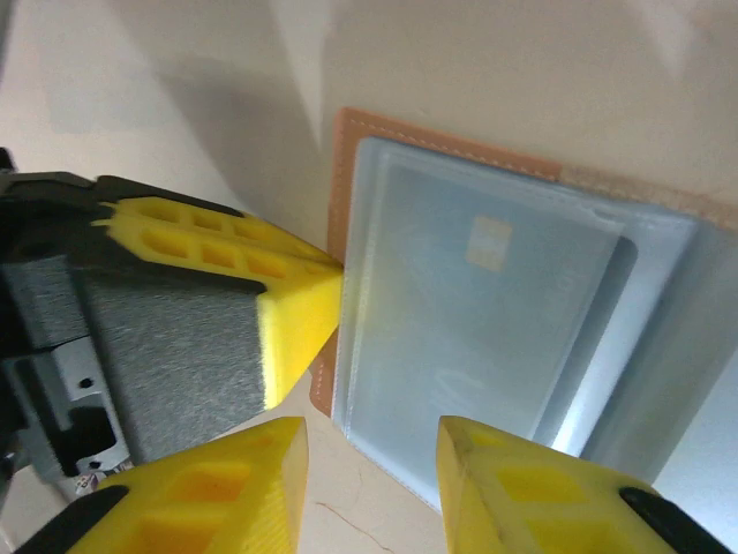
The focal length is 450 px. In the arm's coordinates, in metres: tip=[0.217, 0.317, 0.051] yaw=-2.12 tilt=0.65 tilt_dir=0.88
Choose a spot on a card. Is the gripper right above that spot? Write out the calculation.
Card: at (484, 290)
Where the gripper would land: (438, 378)
Gap right in the image ~ 0.010 m
Gap up in the image ~ 0.027 m
Image right, in the arm's axes = (cos(yaw), sin(yaw)) = (cos(-2.12), sin(-2.12)) = (-0.522, -0.853)
Image up, in the arm's axes = (-sin(yaw), cos(yaw)) = (0.853, -0.522)
Move = gap right * image right + gap up * image up = 0.010 * (-0.522, -0.853) + 0.027 * (0.853, -0.522) = (0.018, -0.023) m
New position = tip + move = (0.217, 0.317) + (0.018, -0.023) = (0.235, 0.294) m
Distance to move = sqrt(0.018**2 + (-0.023)**2) = 0.029 m
Lined up (within 0.02 m)? 0.029 >= 0.02, so no
